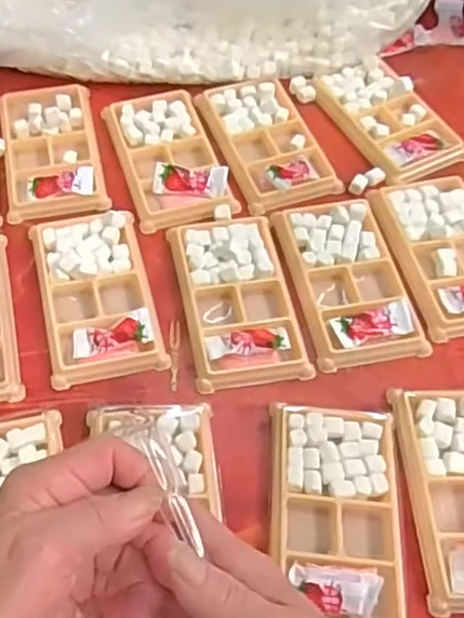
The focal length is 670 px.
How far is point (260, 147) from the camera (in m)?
0.550
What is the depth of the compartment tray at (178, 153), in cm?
55.1
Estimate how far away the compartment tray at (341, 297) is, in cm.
49.3
